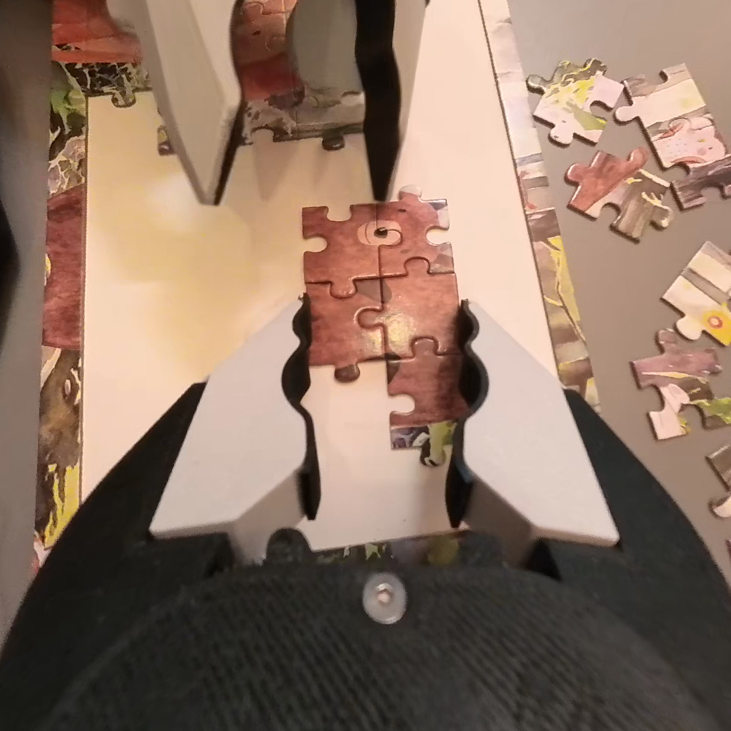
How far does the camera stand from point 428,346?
15.2 cm

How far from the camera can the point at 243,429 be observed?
0.08 m

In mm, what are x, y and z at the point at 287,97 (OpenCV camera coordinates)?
(-35, -124, 167)

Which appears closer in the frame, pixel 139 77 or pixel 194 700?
pixel 194 700

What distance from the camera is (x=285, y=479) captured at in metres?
0.07

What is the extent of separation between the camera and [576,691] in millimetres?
44

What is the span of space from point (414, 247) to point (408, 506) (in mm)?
103

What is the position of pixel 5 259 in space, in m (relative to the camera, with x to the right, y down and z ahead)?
(-0.147, -0.045, 0.162)

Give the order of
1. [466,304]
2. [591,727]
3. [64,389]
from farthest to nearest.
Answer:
1. [64,389]
2. [466,304]
3. [591,727]

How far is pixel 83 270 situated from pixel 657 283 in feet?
0.79

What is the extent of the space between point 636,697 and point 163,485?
73mm

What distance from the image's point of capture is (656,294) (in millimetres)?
149

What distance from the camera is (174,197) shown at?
164 millimetres

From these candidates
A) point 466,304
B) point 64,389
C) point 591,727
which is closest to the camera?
point 591,727

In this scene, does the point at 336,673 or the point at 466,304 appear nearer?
the point at 336,673

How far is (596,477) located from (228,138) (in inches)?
4.41

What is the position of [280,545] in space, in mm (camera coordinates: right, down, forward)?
(-13, 27, 62)

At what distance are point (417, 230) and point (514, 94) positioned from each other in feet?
0.27

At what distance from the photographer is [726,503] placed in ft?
0.46

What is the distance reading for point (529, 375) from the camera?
0.304 ft

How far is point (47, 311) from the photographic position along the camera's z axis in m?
0.16

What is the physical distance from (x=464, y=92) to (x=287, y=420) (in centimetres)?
17.1

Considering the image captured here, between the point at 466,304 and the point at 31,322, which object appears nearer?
the point at 466,304
